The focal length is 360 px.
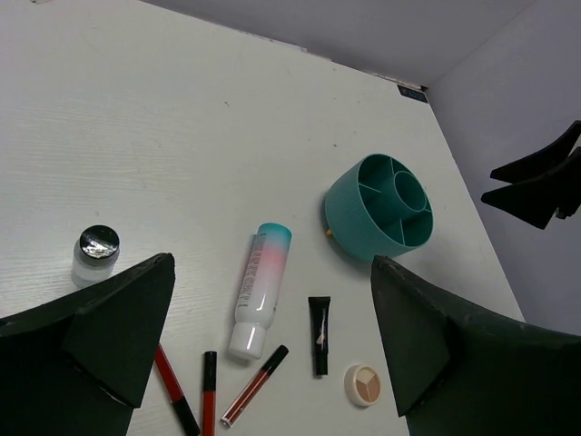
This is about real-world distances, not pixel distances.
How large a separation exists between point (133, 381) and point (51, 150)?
36.3 centimetres

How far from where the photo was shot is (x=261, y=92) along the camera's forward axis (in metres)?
0.593

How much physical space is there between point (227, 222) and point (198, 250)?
0.057 m

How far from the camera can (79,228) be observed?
366 mm

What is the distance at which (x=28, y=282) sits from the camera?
325 millimetres

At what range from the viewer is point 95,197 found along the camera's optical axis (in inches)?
15.23

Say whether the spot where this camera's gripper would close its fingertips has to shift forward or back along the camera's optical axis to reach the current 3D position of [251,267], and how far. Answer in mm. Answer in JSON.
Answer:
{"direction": "forward", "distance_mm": 271}

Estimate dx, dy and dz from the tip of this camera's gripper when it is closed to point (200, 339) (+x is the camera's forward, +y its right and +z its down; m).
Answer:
(0.234, -0.085, 0.110)

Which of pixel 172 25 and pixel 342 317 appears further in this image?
pixel 172 25

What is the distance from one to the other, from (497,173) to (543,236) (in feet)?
1.102

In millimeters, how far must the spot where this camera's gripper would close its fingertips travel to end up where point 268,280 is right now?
266

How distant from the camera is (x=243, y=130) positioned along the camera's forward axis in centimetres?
53.8

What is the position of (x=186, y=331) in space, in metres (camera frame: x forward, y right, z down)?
(0.380, -0.104, 0.117)

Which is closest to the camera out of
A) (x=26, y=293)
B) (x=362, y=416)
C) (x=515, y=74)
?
(x=26, y=293)

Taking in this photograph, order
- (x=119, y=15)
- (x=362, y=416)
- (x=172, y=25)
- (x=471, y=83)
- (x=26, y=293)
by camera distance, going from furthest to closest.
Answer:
(x=471, y=83), (x=172, y=25), (x=119, y=15), (x=362, y=416), (x=26, y=293)

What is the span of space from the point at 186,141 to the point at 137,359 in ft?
1.322

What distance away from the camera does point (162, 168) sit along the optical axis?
1.452 ft

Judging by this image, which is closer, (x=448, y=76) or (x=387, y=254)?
(x=387, y=254)

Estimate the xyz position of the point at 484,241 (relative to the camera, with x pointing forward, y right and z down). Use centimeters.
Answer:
(77.2, 43.8, 4.3)

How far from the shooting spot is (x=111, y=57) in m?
0.469

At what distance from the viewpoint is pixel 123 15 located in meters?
0.507

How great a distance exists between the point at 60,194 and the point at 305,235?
30.7cm

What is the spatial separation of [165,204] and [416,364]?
0.378 metres

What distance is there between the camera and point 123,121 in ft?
1.447

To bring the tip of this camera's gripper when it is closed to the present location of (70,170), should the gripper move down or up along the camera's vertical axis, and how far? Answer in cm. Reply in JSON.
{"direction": "up", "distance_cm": 7.2}

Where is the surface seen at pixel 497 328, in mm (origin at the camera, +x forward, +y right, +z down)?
(72, 44, 22)
